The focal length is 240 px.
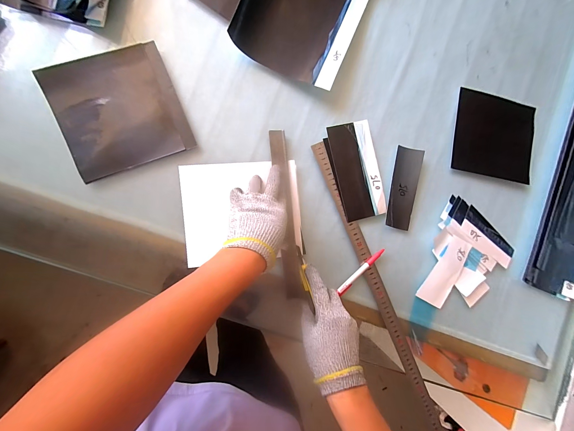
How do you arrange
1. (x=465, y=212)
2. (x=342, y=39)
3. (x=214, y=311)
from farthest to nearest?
(x=465, y=212)
(x=342, y=39)
(x=214, y=311)

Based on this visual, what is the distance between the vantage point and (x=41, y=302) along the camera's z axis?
0.968 meters

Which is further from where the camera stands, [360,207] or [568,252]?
[568,252]

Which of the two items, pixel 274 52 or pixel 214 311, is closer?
pixel 214 311

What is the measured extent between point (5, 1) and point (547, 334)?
3.726 ft

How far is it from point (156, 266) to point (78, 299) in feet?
3.058

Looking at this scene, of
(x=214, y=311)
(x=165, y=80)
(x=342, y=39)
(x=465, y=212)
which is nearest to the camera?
(x=214, y=311)

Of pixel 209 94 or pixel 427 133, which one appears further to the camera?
pixel 427 133

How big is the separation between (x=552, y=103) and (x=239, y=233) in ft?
2.304

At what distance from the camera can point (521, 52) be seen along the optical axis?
1.651 ft

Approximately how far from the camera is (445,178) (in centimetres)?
48.1

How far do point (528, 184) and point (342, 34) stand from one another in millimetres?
482

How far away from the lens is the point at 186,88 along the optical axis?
410 mm

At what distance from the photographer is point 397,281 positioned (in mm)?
464

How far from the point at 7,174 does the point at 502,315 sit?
891 millimetres

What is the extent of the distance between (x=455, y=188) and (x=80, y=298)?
135.1 centimetres

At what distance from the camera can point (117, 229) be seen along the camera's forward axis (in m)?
0.387

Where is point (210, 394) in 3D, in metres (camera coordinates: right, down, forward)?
(-0.109, 0.254, 0.347)

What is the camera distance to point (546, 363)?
515 mm

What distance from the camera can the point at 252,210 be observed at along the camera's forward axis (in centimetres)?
34.8

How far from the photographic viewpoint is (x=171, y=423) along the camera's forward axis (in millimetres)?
300

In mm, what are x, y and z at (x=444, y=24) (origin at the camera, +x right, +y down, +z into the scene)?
(315, -381, 488)

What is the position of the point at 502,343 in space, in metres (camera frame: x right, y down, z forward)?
(0.437, 0.260, 0.496)
